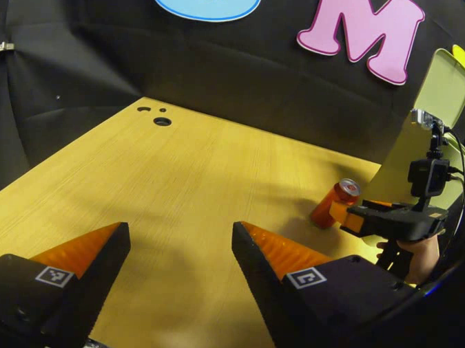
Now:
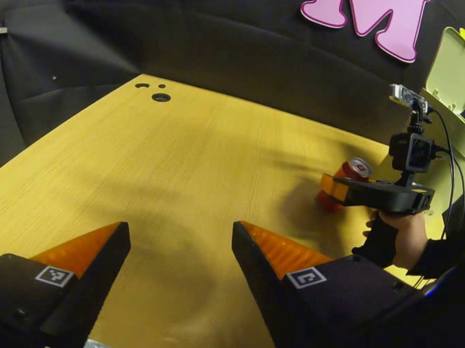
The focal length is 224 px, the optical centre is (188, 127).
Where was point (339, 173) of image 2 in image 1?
[332, 194]
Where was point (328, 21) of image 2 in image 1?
[323, 49]
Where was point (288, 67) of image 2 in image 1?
[283, 93]
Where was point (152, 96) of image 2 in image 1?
[153, 120]
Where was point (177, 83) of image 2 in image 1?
[177, 107]
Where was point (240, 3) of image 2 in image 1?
[240, 32]
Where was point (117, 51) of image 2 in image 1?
[120, 73]
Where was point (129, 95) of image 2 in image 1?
[132, 118]
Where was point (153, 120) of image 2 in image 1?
[155, 143]
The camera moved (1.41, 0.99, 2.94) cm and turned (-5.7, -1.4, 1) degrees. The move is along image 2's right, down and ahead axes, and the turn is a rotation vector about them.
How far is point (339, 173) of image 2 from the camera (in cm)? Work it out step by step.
Same point in image 1: (332, 194)
Lens distortion: too large to triangulate
Estimated depth ≈ 32.4 cm
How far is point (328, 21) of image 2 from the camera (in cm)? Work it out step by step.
Same point in image 1: (323, 49)
Lens distortion: too large to triangulate
Estimated depth ≈ 39.5 cm
